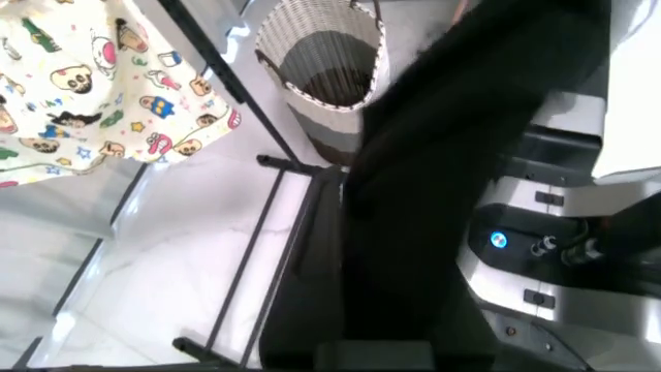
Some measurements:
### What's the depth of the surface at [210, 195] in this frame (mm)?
It's roughly 1348 mm from the lens.

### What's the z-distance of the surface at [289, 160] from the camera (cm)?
Roughly 128.4 cm from the viewpoint.

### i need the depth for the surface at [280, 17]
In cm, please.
Close to 109.6 cm.

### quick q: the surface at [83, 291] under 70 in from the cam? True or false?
true

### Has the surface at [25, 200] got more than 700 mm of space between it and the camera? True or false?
true

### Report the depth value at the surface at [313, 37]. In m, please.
Roughly 1.188 m.

